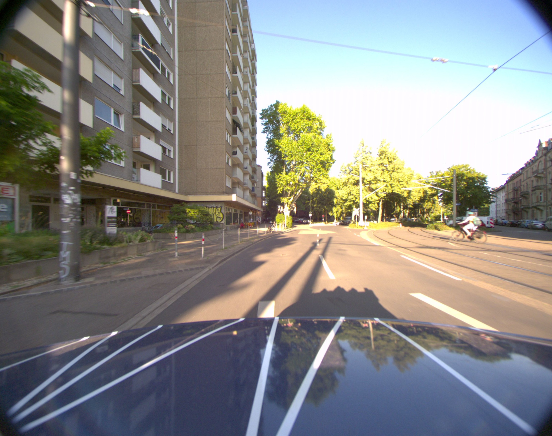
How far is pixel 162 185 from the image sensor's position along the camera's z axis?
64.4 ft

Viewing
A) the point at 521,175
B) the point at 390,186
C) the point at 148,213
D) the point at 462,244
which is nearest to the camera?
the point at 462,244

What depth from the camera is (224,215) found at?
2229cm

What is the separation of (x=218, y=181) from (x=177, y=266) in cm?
1716

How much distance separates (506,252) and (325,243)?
326 inches

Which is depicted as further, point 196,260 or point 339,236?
point 339,236

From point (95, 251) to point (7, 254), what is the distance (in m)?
1.79

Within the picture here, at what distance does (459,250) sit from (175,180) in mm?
24773

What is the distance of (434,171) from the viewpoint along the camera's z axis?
40460 mm

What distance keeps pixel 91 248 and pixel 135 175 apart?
576 inches

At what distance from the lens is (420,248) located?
10.1 m

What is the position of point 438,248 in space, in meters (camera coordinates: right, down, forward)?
(8.31, 1.46, 9.97)

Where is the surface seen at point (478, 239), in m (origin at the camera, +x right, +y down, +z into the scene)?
(11.81, 1.12, 11.37)

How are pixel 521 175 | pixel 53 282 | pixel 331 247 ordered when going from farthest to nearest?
pixel 521 175 > pixel 331 247 > pixel 53 282

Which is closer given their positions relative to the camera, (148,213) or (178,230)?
(178,230)

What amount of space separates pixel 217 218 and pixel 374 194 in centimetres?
2804

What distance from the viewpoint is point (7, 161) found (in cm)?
535

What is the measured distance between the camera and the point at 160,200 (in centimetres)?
1944

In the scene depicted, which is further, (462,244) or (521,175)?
(521,175)

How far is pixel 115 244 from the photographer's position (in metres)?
7.01

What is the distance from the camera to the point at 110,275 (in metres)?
5.42

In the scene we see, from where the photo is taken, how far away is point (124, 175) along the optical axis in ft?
49.5

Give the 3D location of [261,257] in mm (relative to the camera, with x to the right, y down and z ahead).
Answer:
(-707, 1639, 8641)
